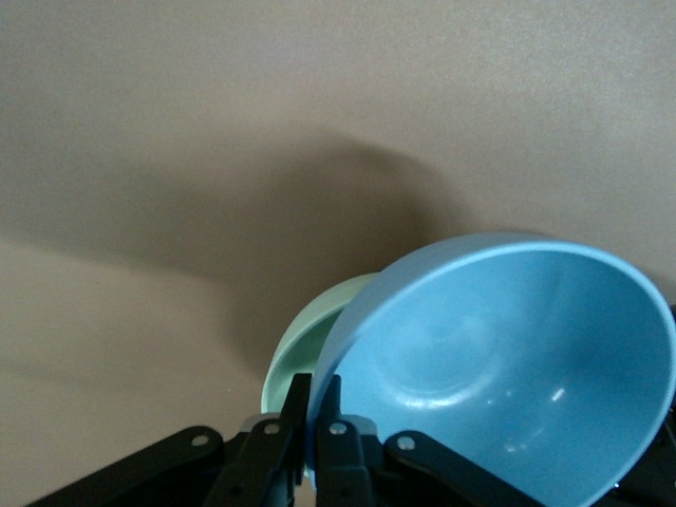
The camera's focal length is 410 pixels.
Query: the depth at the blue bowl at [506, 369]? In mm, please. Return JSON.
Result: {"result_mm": 183}
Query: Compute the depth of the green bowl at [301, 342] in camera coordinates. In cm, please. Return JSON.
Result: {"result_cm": 19.3}
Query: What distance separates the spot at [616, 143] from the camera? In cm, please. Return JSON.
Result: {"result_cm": 20.0}
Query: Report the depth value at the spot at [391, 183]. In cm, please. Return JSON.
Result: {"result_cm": 20.8}
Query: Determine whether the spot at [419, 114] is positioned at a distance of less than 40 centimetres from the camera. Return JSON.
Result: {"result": true}
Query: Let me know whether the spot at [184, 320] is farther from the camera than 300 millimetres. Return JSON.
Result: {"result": false}
